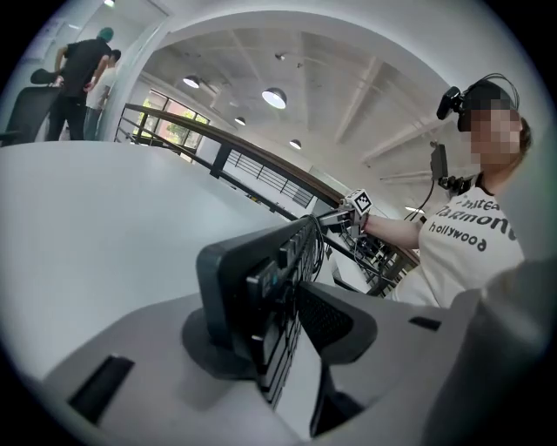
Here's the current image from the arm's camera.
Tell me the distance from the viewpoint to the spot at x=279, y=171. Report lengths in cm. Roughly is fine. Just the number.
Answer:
67
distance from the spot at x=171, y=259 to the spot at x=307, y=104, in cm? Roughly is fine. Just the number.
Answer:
538
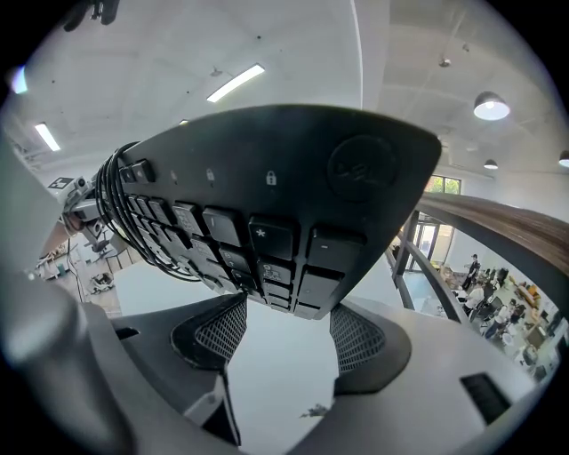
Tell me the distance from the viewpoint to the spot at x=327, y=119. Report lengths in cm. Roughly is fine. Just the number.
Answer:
3
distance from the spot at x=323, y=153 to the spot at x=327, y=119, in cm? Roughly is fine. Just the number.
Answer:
1
